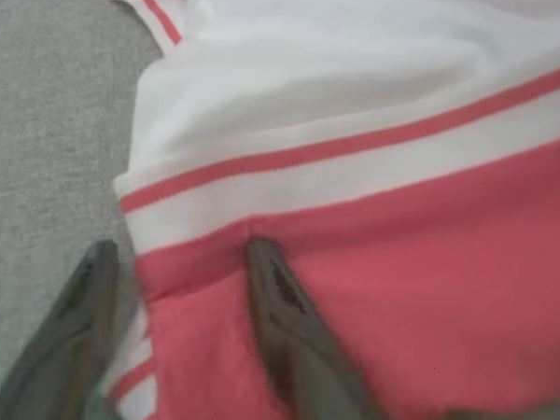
Taking depth into account, what's the distance between the garment at (470, 232) and the point at (49, 152)?
A) 102 mm
B) 374 mm
C) 717 mm
D) 196 mm
Answer:
A)
I'm trying to tell which is farther from the camera, the point at (134, 219) or the point at (235, 25).
A) the point at (134, 219)
B) the point at (235, 25)
Answer:
B)
The garment at (470, 232) is how far from the camera?
A) 31 mm
B) 55 mm
C) 99 mm
Answer:
C)
Which has more distance from the camera: the point at (262, 115) or the point at (426, 391)?
A) the point at (426, 391)
B) the point at (262, 115)
Answer:
B)
Which one is closer up, the point at (49, 152) or the point at (419, 291)?
A) the point at (49, 152)
B) the point at (419, 291)
Answer:
B)
Need depth of the point at (14, 122) from the camera.
A) 73 mm
B) 121 mm
Answer:
B)
